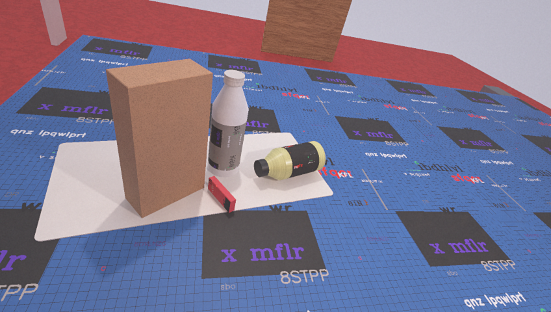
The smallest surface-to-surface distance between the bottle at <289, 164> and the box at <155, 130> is 0.089 metres.
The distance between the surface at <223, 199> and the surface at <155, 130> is 0.153 metres.
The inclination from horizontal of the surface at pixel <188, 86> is 90 degrees.
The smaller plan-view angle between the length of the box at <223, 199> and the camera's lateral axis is 48 degrees.
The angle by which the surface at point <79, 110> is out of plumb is 90 degrees.
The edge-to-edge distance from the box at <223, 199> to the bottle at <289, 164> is 0.068 metres.
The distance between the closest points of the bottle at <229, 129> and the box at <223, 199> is 0.027 metres.
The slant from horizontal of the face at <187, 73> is 1 degree.
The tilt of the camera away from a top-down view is 54 degrees.
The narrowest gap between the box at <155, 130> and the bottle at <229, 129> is 0.032 metres.
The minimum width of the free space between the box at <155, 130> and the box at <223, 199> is 0.006 metres.
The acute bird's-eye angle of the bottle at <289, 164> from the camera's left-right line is 31 degrees.
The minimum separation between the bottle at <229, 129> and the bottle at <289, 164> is 0.026 metres.
